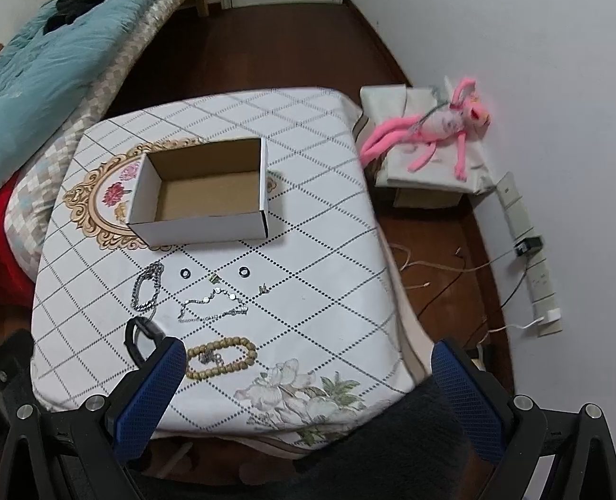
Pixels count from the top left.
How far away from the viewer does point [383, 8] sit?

1.158 meters

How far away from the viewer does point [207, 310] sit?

0.349 meters

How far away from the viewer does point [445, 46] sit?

0.772 meters

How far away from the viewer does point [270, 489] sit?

0.262 meters

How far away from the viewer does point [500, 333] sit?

0.719 meters

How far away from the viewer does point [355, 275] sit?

0.372 meters

